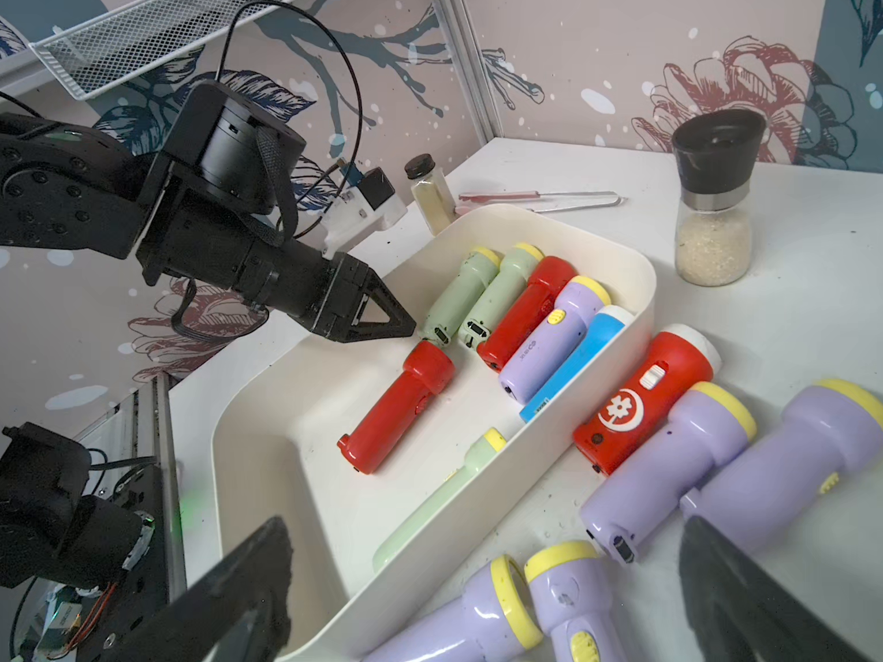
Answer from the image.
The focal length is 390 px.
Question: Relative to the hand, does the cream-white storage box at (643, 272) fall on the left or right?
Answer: right

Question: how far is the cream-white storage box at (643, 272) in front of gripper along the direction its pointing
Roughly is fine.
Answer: 23 centimeters

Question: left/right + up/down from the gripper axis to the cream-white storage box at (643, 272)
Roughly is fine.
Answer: right 12 centimeters; down 2 centimeters

